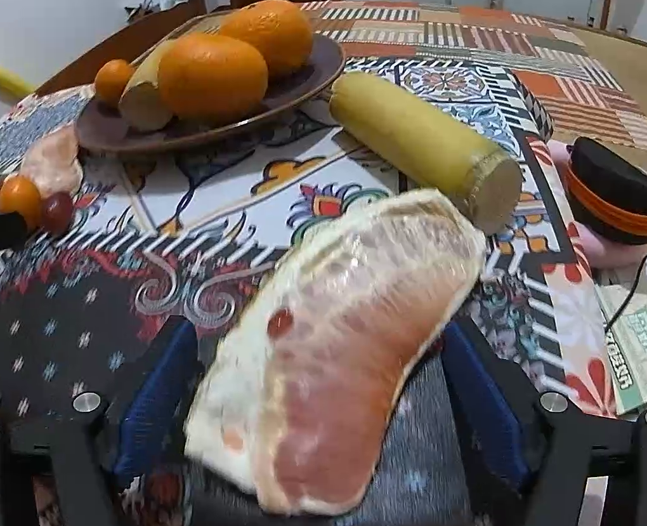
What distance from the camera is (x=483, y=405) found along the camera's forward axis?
3.25 inches

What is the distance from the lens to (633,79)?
0.666 meters

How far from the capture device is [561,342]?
0.380 feet

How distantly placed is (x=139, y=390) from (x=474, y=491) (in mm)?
90

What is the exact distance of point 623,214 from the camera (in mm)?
282

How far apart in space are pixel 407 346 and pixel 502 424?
0.139ft

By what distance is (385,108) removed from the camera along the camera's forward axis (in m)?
0.171

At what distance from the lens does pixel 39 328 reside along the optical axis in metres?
0.135

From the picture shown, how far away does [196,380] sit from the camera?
114mm

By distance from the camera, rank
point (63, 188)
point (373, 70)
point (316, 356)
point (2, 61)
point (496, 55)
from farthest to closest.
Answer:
1. point (2, 61)
2. point (496, 55)
3. point (373, 70)
4. point (63, 188)
5. point (316, 356)

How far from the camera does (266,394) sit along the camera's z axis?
10.0 cm

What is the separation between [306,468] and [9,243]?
0.567ft

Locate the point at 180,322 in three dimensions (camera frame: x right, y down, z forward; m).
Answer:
(-0.042, 0.018, 0.110)

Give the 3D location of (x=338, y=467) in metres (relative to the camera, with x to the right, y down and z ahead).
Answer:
(0.004, 0.053, 0.091)

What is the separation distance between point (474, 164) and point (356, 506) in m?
0.121

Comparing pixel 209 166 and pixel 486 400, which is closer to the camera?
pixel 486 400

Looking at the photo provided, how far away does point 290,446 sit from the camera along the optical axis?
0.092 metres

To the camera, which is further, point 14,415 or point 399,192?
point 399,192

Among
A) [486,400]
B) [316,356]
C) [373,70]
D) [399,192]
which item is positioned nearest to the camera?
[486,400]

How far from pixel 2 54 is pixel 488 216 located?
161.5 cm

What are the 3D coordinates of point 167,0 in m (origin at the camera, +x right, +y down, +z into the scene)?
(-0.783, -1.289, 1.524)

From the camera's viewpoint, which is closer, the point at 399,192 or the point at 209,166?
the point at 399,192

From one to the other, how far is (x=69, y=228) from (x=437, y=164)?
186mm
